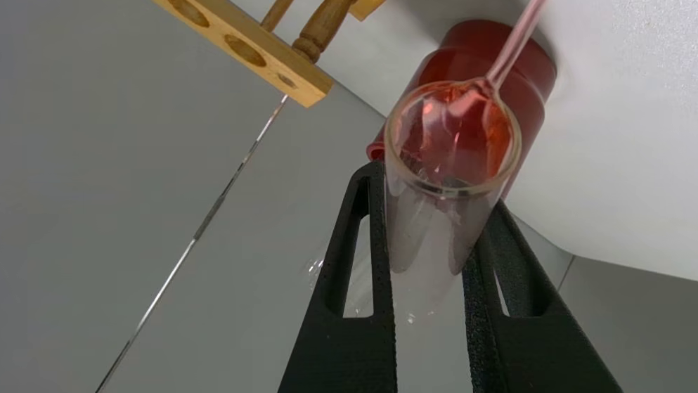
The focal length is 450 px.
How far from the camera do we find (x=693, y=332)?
69.1 centimetres

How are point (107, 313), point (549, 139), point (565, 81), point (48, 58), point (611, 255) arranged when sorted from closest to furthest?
1. point (565, 81)
2. point (549, 139)
3. point (48, 58)
4. point (107, 313)
5. point (611, 255)

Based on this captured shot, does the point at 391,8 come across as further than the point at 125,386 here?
No

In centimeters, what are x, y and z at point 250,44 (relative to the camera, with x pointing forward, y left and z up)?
(20.8, 4.4, 6.9)

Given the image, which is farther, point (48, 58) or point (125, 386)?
point (125, 386)

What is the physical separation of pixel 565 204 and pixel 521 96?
0.768 feet

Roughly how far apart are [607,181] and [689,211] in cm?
5.8

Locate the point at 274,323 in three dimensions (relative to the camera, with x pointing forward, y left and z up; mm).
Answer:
(450, 72, -124)

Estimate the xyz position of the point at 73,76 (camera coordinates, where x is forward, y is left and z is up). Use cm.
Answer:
(37.6, 21.9, 9.5)

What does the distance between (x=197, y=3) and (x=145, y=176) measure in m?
0.239

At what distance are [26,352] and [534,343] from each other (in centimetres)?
44.5

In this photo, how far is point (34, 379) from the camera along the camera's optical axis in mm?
395

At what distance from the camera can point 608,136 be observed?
0.920 ft

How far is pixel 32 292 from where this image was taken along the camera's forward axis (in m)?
0.386

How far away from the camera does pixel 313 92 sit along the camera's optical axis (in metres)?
0.223

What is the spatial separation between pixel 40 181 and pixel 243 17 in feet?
0.895

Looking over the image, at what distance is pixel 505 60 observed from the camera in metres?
0.230

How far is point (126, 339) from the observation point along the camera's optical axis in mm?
411

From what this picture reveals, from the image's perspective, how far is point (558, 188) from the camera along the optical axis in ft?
1.310

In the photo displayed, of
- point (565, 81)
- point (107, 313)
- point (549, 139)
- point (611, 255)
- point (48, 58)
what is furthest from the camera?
point (611, 255)

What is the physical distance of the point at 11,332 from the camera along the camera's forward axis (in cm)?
38.6

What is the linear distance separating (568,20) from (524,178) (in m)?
0.238
